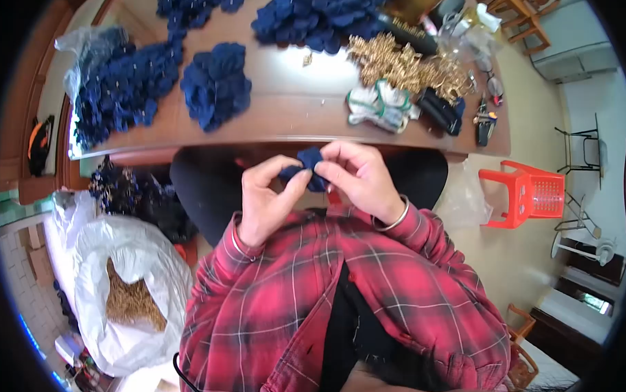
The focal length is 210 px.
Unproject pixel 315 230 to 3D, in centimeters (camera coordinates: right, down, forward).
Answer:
(0.3, 5.4, 32.5)

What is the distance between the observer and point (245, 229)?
26.3 cm

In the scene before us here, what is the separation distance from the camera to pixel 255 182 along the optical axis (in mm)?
238

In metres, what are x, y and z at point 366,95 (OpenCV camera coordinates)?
(0.090, -0.167, 0.319)

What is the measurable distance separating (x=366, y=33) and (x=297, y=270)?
386mm

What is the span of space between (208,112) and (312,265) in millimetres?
269

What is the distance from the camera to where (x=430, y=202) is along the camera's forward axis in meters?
0.458

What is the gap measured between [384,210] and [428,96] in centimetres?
26.7

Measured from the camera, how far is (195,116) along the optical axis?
29.3 cm

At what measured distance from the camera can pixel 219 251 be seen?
0.293 meters

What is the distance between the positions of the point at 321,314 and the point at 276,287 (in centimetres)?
6.8

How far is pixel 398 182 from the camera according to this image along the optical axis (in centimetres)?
42.2

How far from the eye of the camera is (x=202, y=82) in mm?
252

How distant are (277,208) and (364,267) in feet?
0.397

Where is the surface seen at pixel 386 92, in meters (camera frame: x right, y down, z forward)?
(0.121, -0.170, 0.305)

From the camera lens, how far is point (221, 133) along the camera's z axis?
1.100 feet

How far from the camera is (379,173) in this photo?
0.238m
